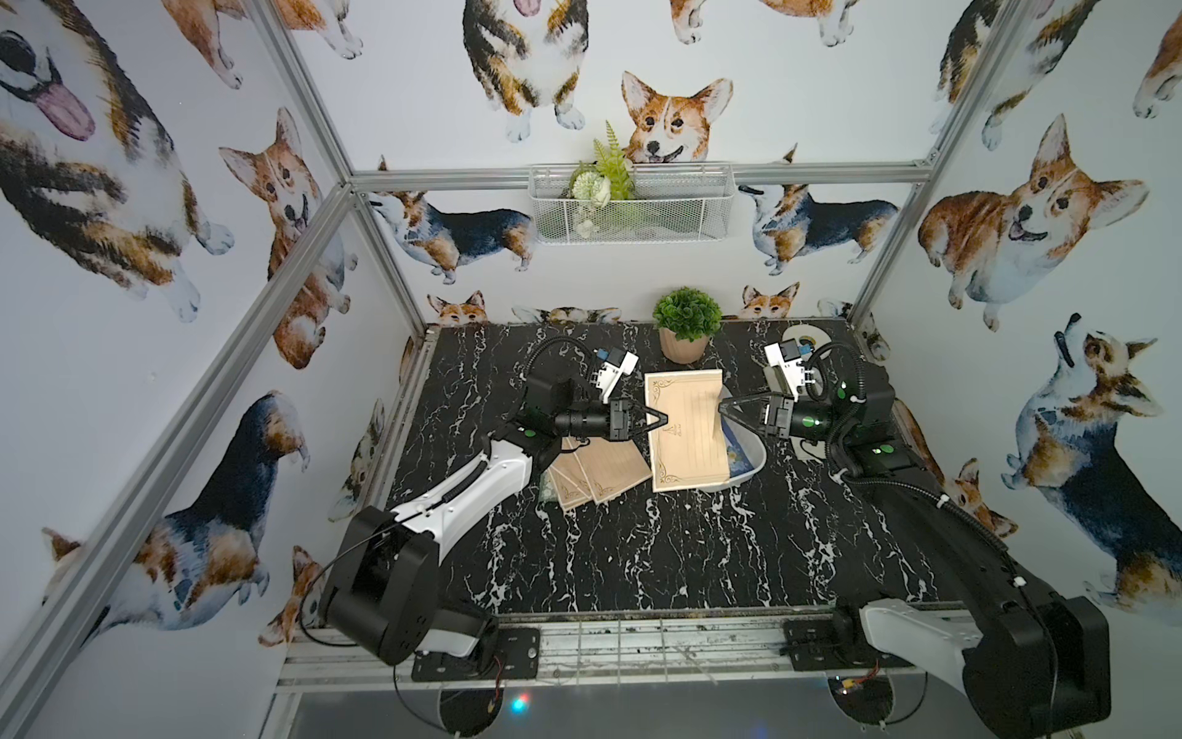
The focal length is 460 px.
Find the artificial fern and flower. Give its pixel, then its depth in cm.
(593, 187), 83.7 cm
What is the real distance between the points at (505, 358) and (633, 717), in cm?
79.6
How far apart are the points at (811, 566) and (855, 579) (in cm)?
8.4
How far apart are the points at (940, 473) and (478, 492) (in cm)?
95.8
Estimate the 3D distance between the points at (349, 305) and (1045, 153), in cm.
127.1
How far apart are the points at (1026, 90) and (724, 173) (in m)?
0.495
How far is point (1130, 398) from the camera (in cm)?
61.5
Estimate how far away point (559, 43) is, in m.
0.785
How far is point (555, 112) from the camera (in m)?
0.870
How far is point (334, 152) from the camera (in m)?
0.875
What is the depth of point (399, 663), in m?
0.440
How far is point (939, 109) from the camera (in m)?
0.875
